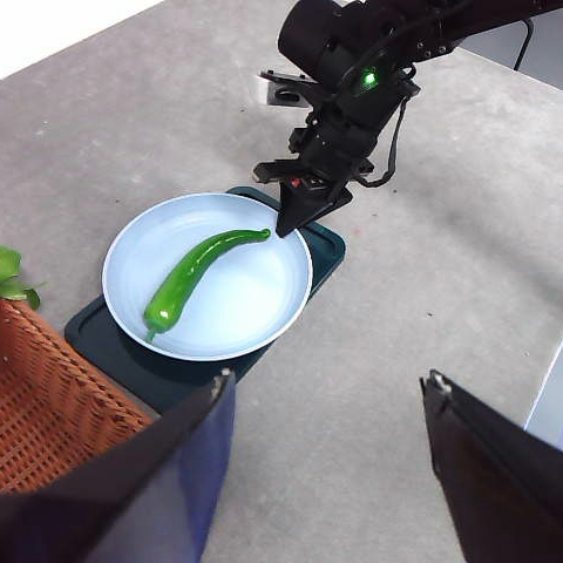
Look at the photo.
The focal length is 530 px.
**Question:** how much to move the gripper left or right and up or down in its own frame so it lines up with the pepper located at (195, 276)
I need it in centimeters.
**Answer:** Shift 13.6 cm to the left and 10.9 cm down.

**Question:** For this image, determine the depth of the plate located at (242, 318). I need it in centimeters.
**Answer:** I'd say 52.4 cm.

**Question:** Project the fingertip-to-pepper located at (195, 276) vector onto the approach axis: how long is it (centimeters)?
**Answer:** That'd be 38.6 cm.

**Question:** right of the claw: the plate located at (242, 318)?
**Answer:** nope

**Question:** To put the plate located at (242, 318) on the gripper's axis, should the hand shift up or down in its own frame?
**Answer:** In gripper coordinates, pointing straight at the plate located at (242, 318) requires the gripper to move down.

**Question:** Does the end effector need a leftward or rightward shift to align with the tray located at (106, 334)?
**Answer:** Left, as far as I can tell.

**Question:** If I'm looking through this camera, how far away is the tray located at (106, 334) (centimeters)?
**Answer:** 49.8 cm or so.

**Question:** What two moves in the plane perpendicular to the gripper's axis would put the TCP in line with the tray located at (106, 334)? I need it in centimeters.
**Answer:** The in-plane displacement from the gripper axis to the tray located at (106, 334) amounts to 21.0 cm to the left and 14.9 cm down.

